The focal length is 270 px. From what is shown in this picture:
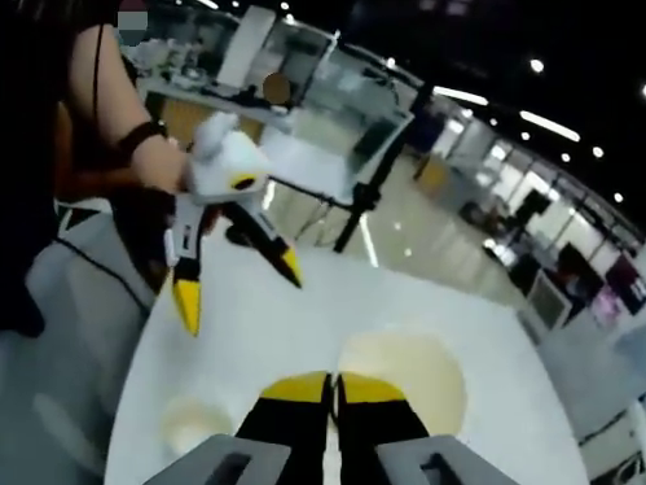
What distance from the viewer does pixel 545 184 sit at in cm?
390.7

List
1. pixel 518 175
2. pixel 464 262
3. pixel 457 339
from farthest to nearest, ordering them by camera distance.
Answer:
pixel 518 175 > pixel 464 262 > pixel 457 339

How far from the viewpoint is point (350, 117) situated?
17.595ft

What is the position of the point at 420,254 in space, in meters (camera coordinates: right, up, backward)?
(1.134, -0.140, -3.077)

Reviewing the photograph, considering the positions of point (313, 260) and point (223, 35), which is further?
point (223, 35)

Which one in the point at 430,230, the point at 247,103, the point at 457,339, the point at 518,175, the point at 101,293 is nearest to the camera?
the point at 101,293

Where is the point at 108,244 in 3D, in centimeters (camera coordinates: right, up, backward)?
(-28.6, 0.0, -28.4)

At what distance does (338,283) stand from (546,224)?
5340 mm

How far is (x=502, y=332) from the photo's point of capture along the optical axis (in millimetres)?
774

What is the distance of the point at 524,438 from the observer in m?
0.41

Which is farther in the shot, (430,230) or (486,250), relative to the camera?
(486,250)

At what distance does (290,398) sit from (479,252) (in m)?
4.85

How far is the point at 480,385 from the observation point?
20.65 inches

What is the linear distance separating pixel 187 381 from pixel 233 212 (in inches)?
9.41

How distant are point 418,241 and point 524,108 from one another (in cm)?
321.8

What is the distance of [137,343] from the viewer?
0.33m

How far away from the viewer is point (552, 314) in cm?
133.3

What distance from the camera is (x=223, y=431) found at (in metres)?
0.22

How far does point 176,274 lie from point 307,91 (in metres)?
5.93

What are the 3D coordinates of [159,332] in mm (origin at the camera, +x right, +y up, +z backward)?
(-246, -133, -344)

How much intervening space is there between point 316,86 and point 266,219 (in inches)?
229.38

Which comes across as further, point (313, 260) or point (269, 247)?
point (313, 260)

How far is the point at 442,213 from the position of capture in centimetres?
472.4
